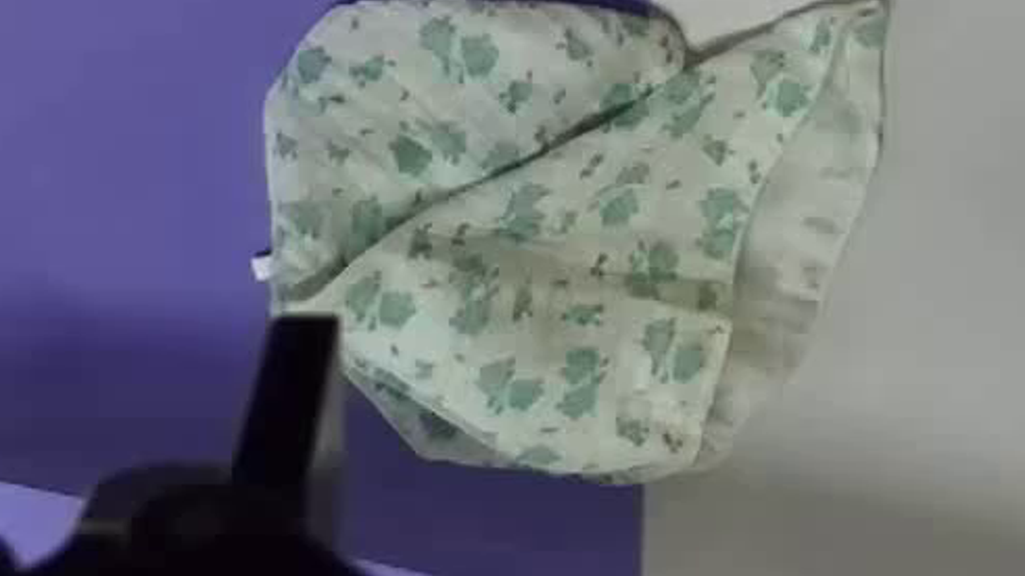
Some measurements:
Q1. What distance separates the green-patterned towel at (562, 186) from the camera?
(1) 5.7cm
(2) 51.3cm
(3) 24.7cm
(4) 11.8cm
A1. 2

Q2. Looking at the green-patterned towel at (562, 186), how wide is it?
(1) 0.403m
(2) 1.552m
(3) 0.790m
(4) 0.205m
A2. 4

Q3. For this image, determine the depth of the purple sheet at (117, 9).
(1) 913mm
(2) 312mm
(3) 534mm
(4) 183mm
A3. 3

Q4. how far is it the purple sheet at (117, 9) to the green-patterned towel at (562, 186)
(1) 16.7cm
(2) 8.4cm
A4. 1

